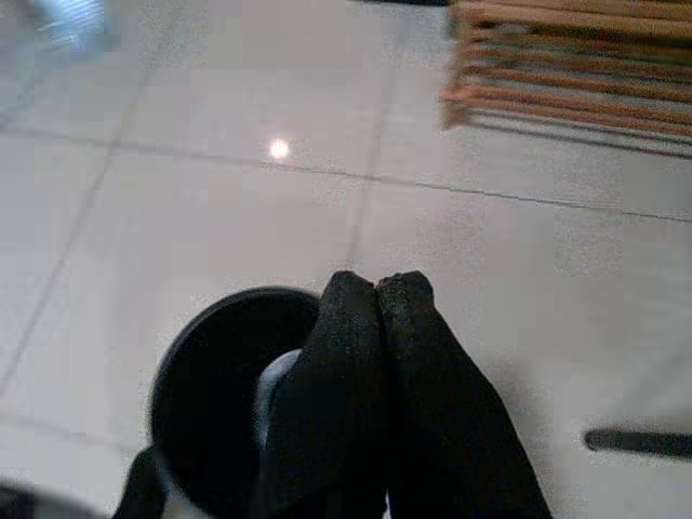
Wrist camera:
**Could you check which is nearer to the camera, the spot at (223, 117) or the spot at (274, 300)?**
spot at (274, 300)

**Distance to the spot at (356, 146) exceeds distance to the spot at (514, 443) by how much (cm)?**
76.8

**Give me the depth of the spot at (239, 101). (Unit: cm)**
89.4

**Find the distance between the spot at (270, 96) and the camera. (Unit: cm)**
88.9

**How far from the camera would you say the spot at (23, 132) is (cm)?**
93.2

